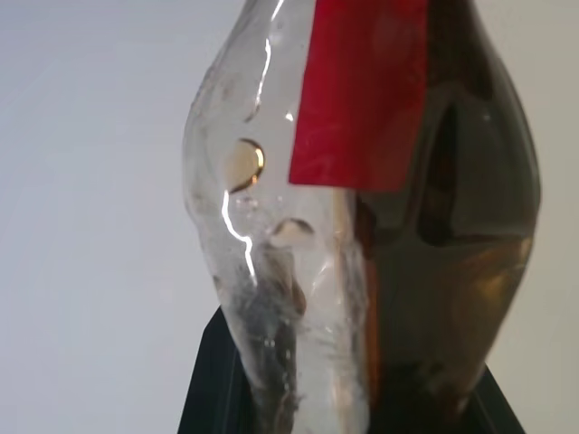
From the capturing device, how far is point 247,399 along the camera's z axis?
62 millimetres
